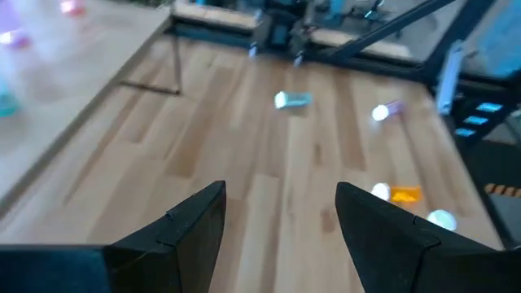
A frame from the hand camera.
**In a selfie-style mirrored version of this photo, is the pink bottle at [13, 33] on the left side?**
no

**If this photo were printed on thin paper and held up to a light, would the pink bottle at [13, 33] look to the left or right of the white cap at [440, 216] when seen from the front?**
left

